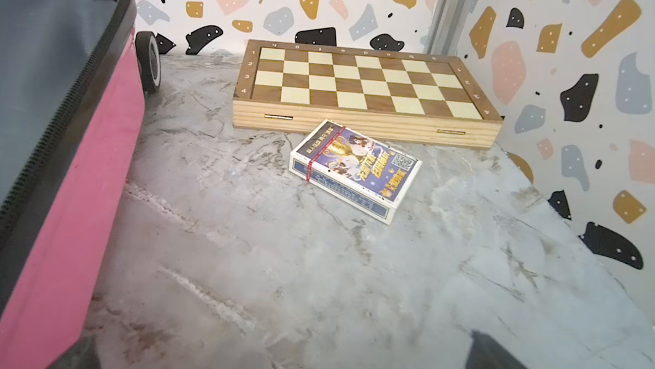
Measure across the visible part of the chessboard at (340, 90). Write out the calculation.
Real span ≈ 23.7 cm
Opposite edges: (237, 82), (491, 104)
Apparent span = sqrt((491 - 237)^2 + (104 - 82)^2) = 255 px
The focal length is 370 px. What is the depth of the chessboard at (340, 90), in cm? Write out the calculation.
Distance = focal length * real span / apparent span = 370 * 23.7 / 255 = 34.4 cm
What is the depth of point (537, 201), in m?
0.30
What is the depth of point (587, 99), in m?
0.32
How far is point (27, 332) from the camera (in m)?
0.12
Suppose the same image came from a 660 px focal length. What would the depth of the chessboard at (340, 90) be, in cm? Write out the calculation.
Distance = focal length * real span / apparent span = 660 * 23.7 / 255 = 61.3 cm
